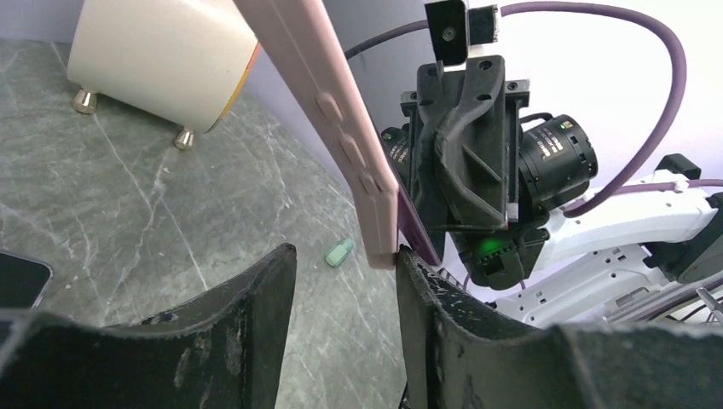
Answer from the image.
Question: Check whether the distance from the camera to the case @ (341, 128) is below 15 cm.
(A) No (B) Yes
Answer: (B) Yes

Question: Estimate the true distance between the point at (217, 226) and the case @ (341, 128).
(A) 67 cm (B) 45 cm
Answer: (B) 45 cm

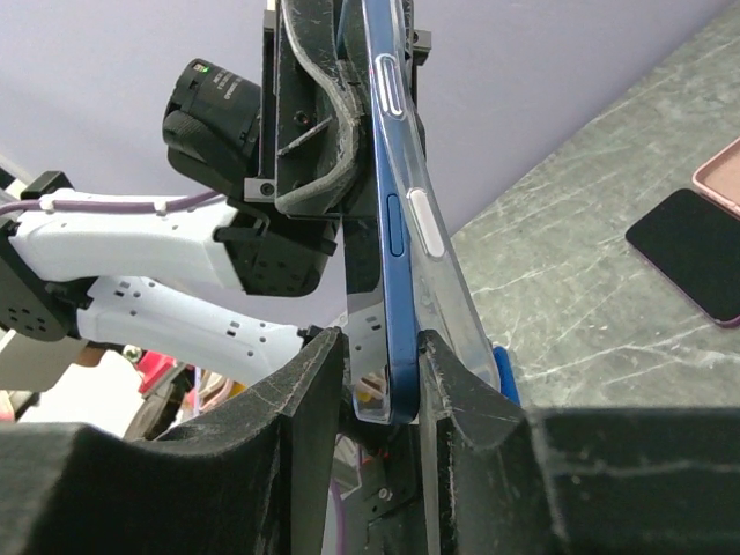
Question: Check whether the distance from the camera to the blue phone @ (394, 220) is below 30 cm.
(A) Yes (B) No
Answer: (A) Yes

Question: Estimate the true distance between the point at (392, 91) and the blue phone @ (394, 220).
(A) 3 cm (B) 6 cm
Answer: (A) 3 cm

